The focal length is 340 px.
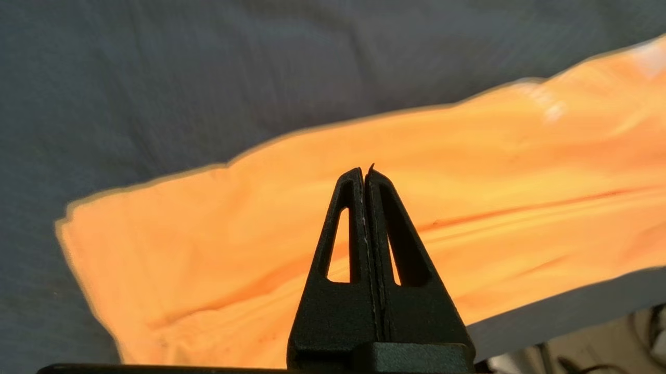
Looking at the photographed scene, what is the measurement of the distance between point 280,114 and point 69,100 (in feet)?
0.339

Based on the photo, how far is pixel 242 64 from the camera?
0.603 feet

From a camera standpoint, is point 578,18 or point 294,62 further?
point 578,18

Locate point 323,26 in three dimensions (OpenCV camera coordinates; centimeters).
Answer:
(-0.5, -9.6, 19.6)

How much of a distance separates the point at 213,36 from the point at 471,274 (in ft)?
0.698

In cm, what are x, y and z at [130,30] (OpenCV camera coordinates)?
(-10.3, -8.2, 17.0)

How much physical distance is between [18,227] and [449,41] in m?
0.260

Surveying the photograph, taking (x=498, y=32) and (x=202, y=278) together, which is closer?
(x=202, y=278)

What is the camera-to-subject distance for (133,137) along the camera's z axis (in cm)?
17.1

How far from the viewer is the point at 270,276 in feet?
0.584

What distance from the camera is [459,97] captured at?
0.723 feet

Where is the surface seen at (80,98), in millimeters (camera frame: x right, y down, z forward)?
(-125, -47, 166)

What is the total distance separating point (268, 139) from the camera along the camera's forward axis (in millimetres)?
188

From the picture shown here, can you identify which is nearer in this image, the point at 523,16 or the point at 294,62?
the point at 294,62

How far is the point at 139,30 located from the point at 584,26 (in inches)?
11.62

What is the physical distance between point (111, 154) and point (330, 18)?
141 mm

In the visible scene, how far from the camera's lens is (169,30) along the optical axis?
0.174m

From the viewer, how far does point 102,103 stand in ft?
0.553

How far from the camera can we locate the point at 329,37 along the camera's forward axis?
7.73 inches

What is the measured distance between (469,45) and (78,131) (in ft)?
0.761

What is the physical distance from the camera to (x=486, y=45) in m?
0.224
